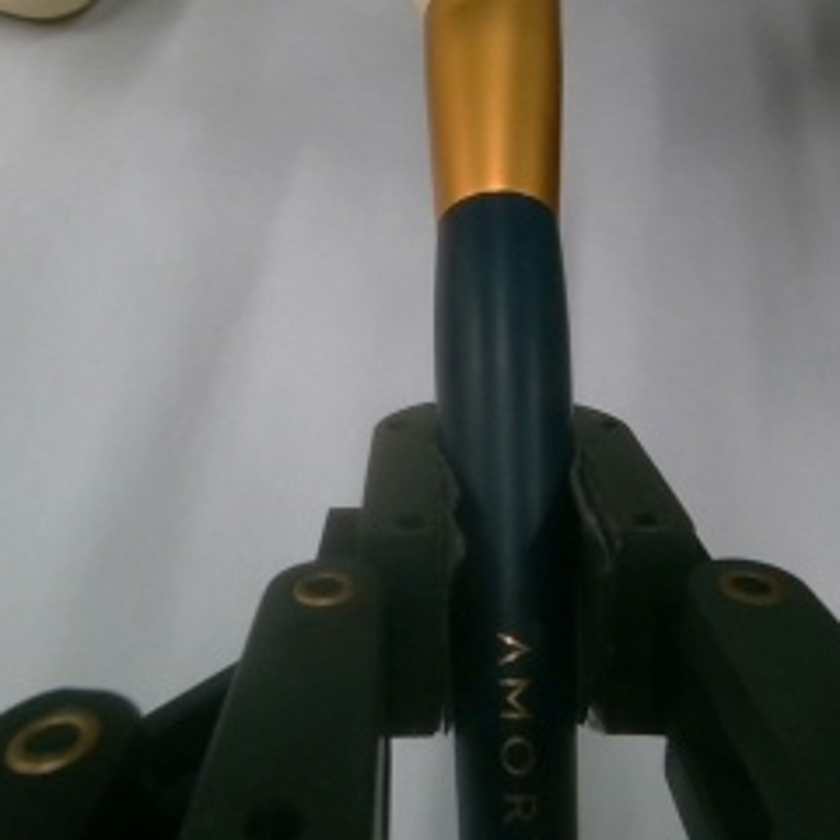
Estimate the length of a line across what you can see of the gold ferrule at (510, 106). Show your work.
True size ≈ 1.6 cm
Opposite edges: (432, 106), (558, 106)
Size in pixels = 558 - 432 = 126 px
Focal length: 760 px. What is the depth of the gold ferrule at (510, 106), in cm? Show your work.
Depth = focal length * true size / size in pixels = 760 * 1.6 / 126 = 9.7 cm
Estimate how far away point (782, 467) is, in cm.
20.4
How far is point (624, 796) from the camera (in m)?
0.158
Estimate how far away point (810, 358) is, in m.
0.224
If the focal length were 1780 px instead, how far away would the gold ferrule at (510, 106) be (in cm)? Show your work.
Depth = focal length * true size / size in pixels = 1780 * 1.6 / 126 = 22.6 cm
